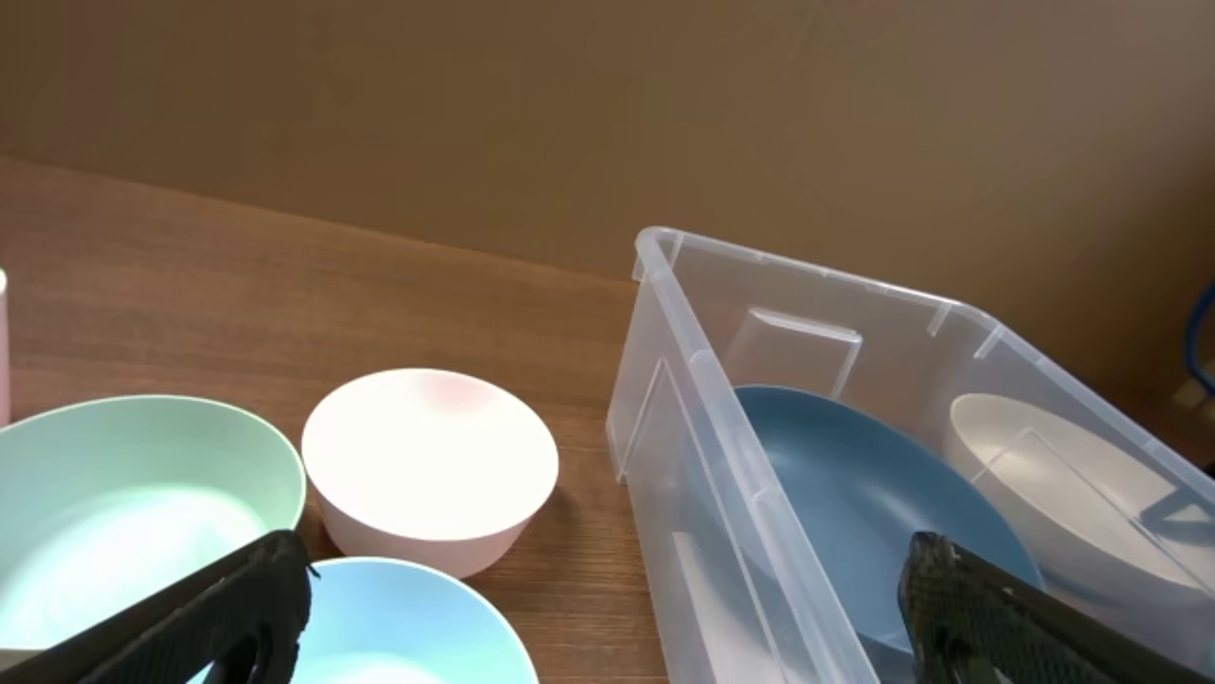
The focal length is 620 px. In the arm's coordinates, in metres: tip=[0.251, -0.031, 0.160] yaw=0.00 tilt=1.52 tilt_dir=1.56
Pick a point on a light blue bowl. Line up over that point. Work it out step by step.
Light blue bowl: pixel (409, 627)
Spot straight below the gripper: below the image
Error right in the image ≈ -0.034 m
Error up in the image ≈ 0.088 m
Image right, in the arm's axes = (cos(yaw), sin(yaw)) = (cos(0.00), sin(0.00)) = (1.000, 0.000)
Image up, in the arm's axes = (-sin(yaw), cos(yaw)) = (0.000, 1.000)
Move = error right × image right + error up × image up = -0.034 × (1.000, 0.000) + 0.088 × (0.000, 1.000) = (-0.034, 0.088) m
Target = tip + move = (0.251, -0.031) + (-0.034, 0.088) = (0.217, 0.057) m
Distance to move = √((-0.034)² + 0.088²) = 0.094 m
Lined up already (within 0.02 m)? 0.094 ≥ 0.02, so no
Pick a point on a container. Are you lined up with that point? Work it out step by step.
Container: pixel (819, 333)
Spot straight below the gripper: below the image
Error right in the image ≈ 0.177 m
Error up in the image ≈ 0.311 m
Image right, in the arm's axes = (cos(yaw), sin(yaw)) = (cos(0.00), sin(0.00)) = (1.000, 0.000)
Image up, in the arm's axes = (-sin(yaw), cos(yaw)) = (0.000, 1.000)
Move = error right × image right + error up × image up = 0.177 × (1.000, 0.000) + 0.311 × (0.000, 1.000) = (0.177, 0.311) m
Target = tip + move = (0.251, -0.031) + (0.177, 0.311) = (0.428, 0.280) m
Distance to move = √(0.177² + 0.311²) = 0.358 m
Lined up (within 0.02 m)? 0.358 ≥ 0.02, so no
